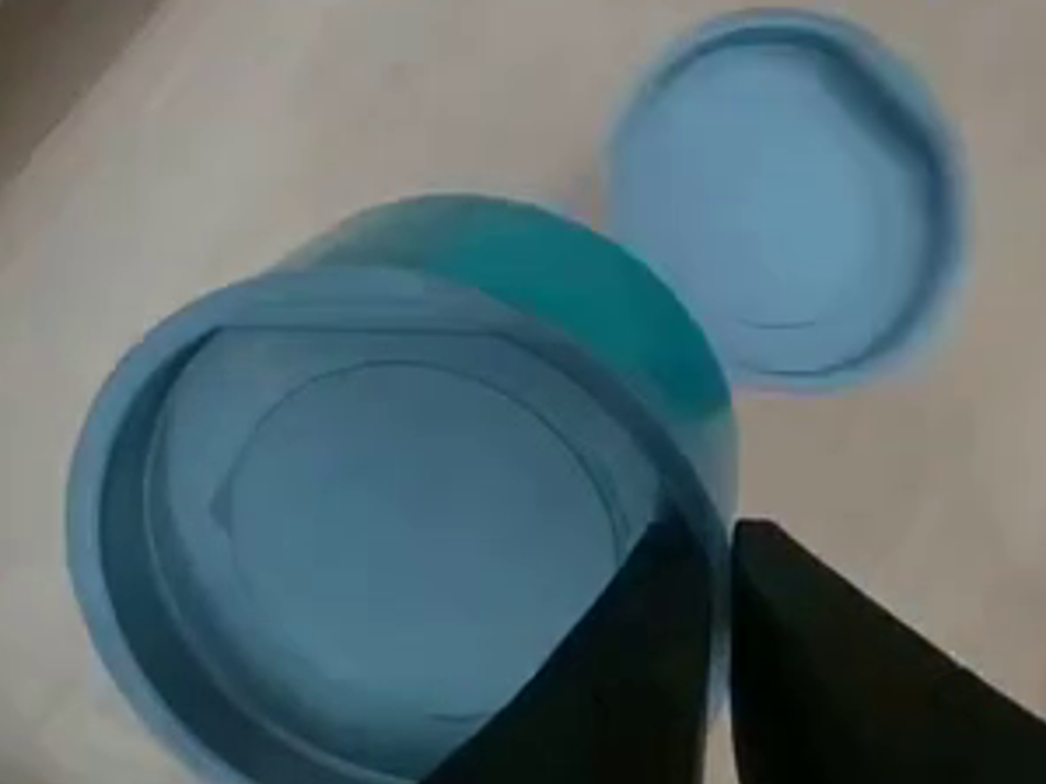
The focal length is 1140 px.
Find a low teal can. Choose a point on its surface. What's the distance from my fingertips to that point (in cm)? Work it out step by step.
Where the fingertips would meet: pixel (706, 567), depth ≈ 11.0 cm
Low teal can: pixel (400, 432), depth ≈ 11.7 cm
Ahead = object depth − fingertip depth = 11.7 − 11.0 = 0.7 cm
Right of the fingertips ≈ -3.1 cm
Down from the fingertips ≈ -1.3 cm
Straight-line distance = √(ahead² + right² + down²) = √(0.7² + (-3.1)² + (-1.3)²) = 3.4 cm
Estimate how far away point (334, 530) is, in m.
0.119
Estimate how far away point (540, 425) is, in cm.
11.6
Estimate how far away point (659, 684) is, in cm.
7.2
